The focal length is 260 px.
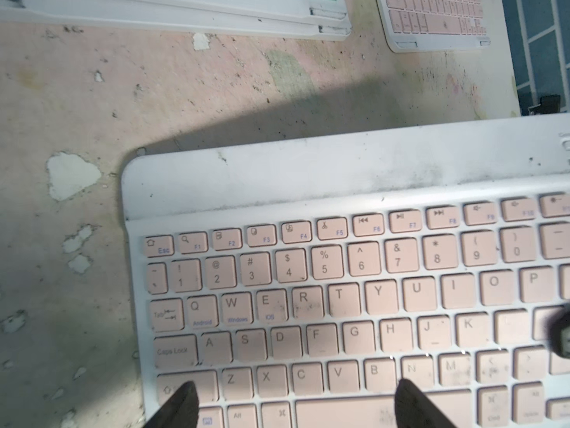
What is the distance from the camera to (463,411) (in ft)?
0.36

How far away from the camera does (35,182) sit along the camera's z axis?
11.6 cm

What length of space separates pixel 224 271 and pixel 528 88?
0.64 m

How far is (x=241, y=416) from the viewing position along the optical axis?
0.379ft

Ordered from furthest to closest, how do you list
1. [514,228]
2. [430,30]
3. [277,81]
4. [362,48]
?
[430,30]
[362,48]
[277,81]
[514,228]

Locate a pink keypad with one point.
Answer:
(334, 301)

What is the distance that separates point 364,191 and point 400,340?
0.07 meters

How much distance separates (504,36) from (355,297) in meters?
0.53

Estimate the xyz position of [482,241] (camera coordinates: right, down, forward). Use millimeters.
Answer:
(92, 12, 116)

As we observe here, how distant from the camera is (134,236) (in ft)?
0.41

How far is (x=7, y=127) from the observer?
0.11 meters

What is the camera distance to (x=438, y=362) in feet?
0.37

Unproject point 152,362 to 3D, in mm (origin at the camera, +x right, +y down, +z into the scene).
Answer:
(-62, 65, 122)

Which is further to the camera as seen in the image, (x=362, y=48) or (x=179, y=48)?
(x=362, y=48)

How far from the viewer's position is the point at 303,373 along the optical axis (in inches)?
4.55

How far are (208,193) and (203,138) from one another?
0.139 ft

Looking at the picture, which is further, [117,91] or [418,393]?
[117,91]

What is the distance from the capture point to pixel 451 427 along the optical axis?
0.06 metres
